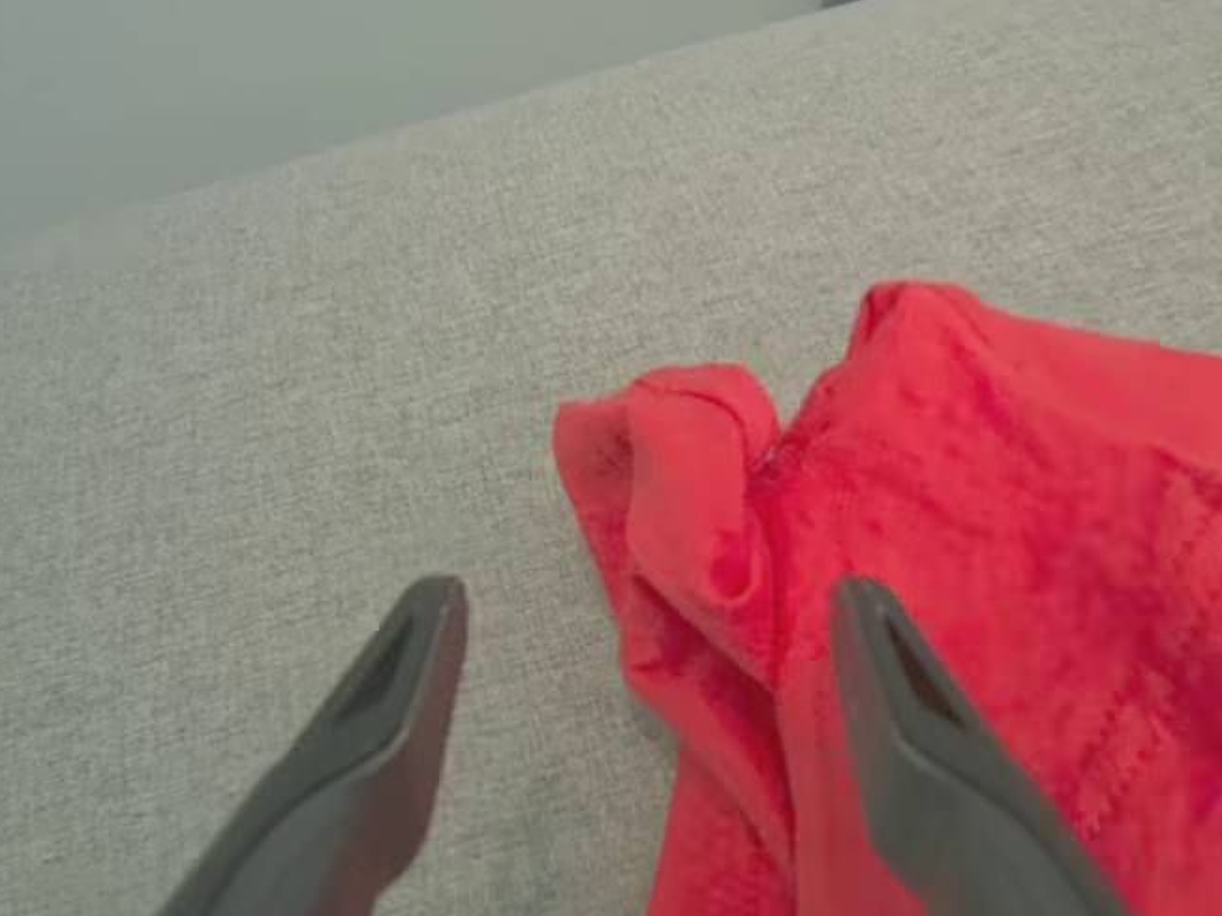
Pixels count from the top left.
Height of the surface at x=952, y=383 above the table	6 centimeters.
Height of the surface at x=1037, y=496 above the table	6 centimeters.
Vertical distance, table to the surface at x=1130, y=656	6 centimeters.
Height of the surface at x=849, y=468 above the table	5 centimeters.
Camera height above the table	16 centimeters.
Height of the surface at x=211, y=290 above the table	0 centimeters.
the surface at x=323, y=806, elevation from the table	9 centimeters.
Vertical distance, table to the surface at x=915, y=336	6 centimeters.
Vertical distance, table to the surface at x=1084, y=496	6 centimeters.
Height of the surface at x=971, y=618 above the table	5 centimeters.
